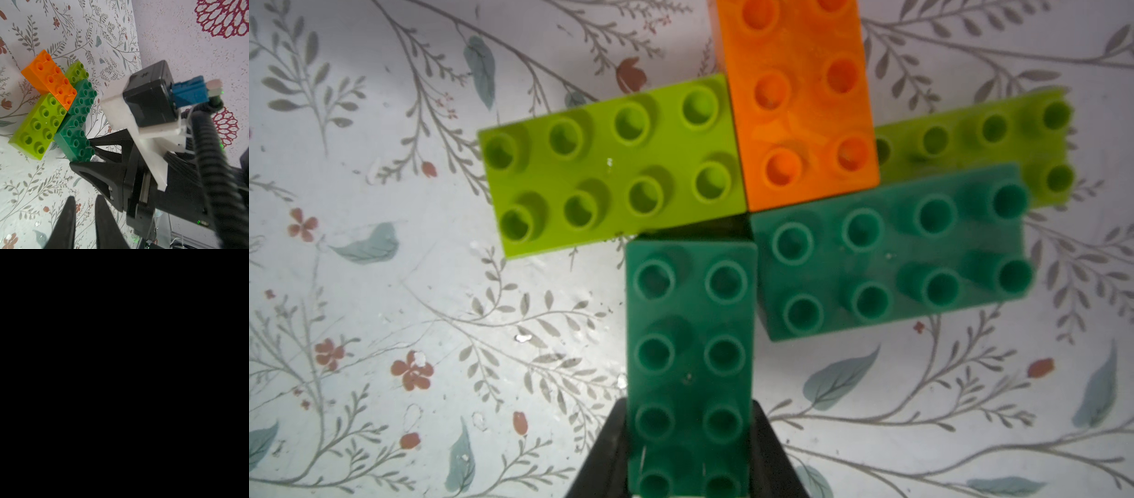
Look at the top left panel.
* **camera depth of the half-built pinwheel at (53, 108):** 14.4 cm
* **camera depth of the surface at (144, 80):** 8.7 cm
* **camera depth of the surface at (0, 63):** 12.3 cm
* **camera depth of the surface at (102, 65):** 31.5 cm
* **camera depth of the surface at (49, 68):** 14.5 cm
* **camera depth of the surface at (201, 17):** 52.1 cm
